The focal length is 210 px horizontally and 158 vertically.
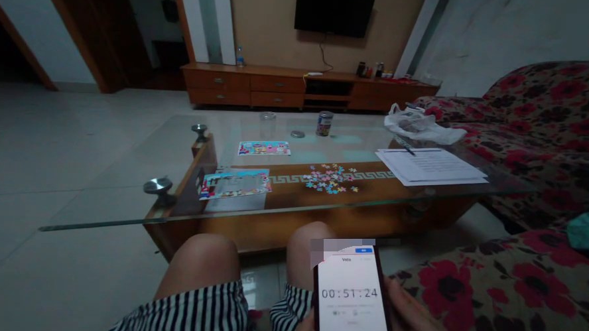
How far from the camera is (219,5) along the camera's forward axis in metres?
1.450

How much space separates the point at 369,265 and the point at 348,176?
34.1cm

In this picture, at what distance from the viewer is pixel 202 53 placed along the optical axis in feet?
5.660

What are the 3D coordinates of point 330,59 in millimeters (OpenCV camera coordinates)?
(343, -1351, 1799)

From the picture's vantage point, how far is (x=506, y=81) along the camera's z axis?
3.704 feet

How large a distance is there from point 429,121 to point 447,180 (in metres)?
0.359

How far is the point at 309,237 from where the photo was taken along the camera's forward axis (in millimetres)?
376

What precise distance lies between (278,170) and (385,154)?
37.5 centimetres

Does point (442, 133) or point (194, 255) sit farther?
point (442, 133)

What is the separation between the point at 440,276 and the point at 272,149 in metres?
0.570

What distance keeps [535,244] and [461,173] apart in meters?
0.261

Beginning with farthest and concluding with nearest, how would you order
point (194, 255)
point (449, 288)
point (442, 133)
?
point (442, 133)
point (449, 288)
point (194, 255)

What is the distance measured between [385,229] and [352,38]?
2126 mm

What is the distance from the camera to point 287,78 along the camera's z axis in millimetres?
1643

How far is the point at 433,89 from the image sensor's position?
190.0cm

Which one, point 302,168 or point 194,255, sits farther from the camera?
point 302,168

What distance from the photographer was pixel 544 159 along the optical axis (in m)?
0.712

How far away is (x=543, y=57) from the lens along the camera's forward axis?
1.143 m

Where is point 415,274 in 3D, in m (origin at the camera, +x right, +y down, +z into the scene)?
(0.253, 0.298, 0.449)

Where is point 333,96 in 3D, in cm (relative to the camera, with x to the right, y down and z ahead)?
(37.2, -87.3, 186.5)

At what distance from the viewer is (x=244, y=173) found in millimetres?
571

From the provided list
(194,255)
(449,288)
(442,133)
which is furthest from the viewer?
(442,133)
